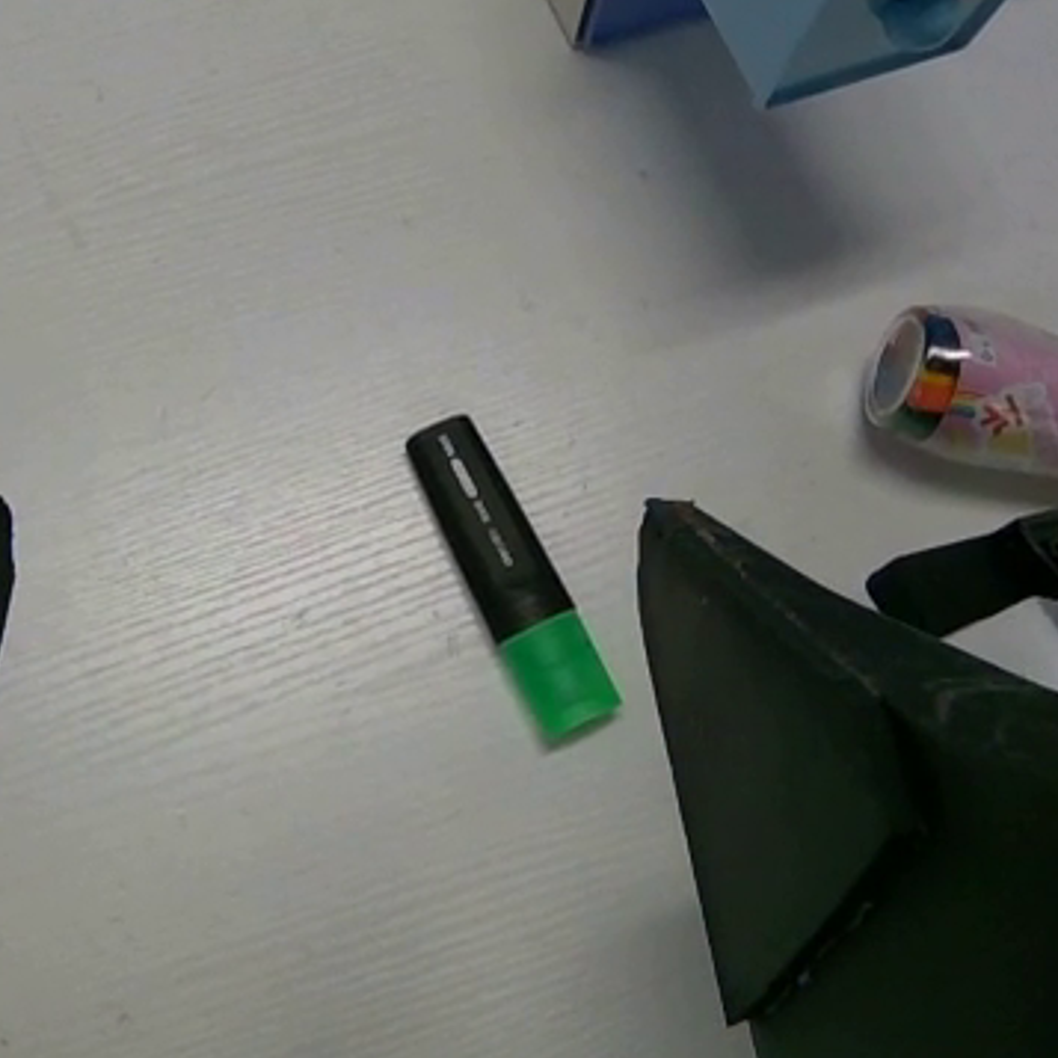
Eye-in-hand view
<question>Does a 0.05 m opening suffice to grasp the green-capped marker at (549,656) across its width?</question>
<answer>Yes</answer>
<question>How long does the green-capped marker at (549,656) measure from end to end (m)? A rough figure will do.</question>
<answer>0.10 m</answer>
<question>How far back from the lens is the green-capped marker at (549,656) (m)? A rough figure will do.</question>
<answer>0.35 m</answer>
